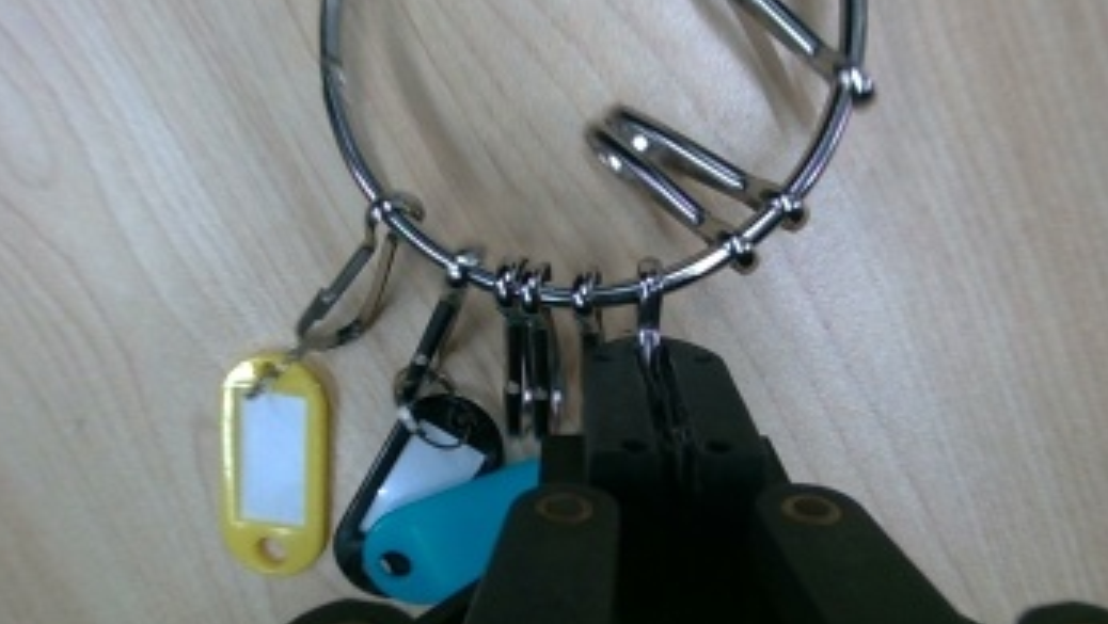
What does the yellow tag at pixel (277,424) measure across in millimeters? That'd be about 20 millimeters.
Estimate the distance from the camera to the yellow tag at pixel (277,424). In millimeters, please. Maybe 135 millimeters.
